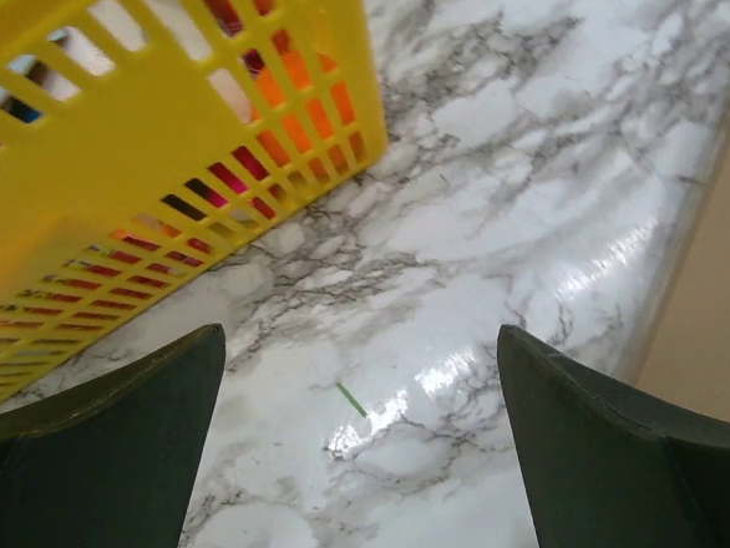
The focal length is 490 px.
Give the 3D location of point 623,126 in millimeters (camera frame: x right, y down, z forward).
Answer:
(168, -96, 310)

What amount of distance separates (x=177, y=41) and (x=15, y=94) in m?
0.057

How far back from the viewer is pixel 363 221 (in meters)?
0.340

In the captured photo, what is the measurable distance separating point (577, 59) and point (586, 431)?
1.050ft

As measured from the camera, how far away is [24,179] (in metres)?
0.202

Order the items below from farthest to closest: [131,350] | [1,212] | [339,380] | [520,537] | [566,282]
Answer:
[131,350]
[339,380]
[566,282]
[520,537]
[1,212]

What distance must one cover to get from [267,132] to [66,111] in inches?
3.83

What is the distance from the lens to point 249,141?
0.830ft

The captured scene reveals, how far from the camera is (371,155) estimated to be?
33.0 cm

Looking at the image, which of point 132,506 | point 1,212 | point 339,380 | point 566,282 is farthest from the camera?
point 339,380

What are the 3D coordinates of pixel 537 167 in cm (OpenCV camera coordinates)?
(11.4, -7.0, 31.8)

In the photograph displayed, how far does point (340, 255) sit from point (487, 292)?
0.335ft

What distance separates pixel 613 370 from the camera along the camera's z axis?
0.907ft

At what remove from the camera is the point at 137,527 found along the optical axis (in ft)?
0.322

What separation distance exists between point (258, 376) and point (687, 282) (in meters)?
0.257

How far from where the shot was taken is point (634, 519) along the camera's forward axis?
0.226ft

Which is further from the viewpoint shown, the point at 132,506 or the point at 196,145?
the point at 196,145

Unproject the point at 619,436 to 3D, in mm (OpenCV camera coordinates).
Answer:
(39, 25, 73)

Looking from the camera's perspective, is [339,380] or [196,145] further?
[339,380]

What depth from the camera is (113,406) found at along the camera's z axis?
0.293ft

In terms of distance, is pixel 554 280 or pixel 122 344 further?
pixel 122 344

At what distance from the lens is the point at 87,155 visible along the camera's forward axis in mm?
209

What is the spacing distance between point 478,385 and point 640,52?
0.809 feet
